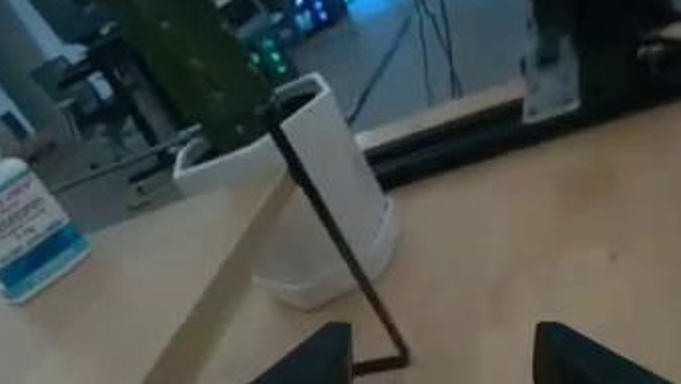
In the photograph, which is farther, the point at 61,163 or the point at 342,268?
the point at 61,163

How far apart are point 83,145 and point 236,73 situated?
16.392 feet

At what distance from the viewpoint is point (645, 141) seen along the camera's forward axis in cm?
49.2

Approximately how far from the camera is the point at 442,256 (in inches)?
19.19

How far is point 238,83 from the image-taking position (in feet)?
1.568

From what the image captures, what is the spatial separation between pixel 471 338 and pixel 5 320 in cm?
25.7

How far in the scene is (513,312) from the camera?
391mm

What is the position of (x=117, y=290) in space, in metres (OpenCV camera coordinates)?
(-0.102, 0.046, 0.305)

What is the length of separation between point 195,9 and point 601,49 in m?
0.325

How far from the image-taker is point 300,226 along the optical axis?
1.586ft

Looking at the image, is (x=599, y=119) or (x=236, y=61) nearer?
(x=236, y=61)

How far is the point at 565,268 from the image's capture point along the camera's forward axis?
404mm

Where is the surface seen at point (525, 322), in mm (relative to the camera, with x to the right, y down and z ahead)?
(111, 78, 378)

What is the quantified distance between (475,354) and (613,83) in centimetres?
29.4

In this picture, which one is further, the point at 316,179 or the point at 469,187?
the point at 469,187

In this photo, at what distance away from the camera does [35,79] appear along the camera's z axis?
5161mm

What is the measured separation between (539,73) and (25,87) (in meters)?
5.278

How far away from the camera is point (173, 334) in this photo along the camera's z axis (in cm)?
23.9

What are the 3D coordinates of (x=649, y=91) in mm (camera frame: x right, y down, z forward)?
(257, -83, 529)

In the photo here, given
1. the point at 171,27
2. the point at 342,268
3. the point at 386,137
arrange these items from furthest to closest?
the point at 386,137 → the point at 342,268 → the point at 171,27

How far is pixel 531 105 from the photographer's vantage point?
23.73 inches

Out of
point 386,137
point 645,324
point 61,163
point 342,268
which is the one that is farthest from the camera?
point 61,163

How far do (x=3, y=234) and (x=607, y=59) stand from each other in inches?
18.21
